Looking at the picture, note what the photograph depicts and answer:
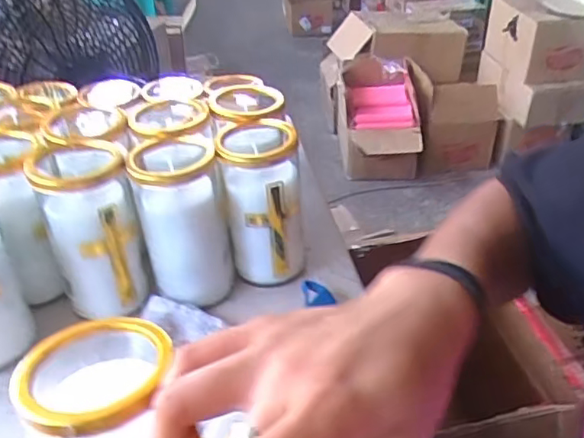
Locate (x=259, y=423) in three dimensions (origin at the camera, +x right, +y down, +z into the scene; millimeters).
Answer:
(-12, 74, 206)

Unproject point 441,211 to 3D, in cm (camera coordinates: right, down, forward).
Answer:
(51.9, -2.5, 195.5)

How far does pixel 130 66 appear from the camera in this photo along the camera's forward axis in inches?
39.79

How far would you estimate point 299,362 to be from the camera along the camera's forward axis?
219 mm

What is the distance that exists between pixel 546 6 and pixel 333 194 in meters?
1.09

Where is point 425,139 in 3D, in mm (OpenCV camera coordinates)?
(474, -283, 2001)

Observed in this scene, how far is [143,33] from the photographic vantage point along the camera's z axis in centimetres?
99.3

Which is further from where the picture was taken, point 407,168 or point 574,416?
point 407,168

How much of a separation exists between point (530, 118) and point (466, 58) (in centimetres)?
72.3

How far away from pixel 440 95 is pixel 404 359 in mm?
2019

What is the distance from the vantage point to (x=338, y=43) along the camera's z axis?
2.29 meters

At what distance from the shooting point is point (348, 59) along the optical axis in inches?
86.25

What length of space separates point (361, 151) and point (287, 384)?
1.75 meters

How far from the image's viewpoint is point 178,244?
46.3 cm

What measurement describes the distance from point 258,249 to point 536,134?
1.71m

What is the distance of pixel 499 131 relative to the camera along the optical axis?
212.4cm

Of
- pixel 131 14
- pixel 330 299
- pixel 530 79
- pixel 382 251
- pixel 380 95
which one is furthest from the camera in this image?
pixel 380 95

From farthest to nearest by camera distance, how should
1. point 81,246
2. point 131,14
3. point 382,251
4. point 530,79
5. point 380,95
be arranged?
point 380,95
point 530,79
point 131,14
point 382,251
point 81,246

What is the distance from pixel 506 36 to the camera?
2.10 m

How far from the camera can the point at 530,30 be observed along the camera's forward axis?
210.6cm

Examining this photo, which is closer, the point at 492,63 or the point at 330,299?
the point at 330,299

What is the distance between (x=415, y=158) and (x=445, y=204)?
0.20m

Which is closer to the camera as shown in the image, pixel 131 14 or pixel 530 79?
pixel 131 14
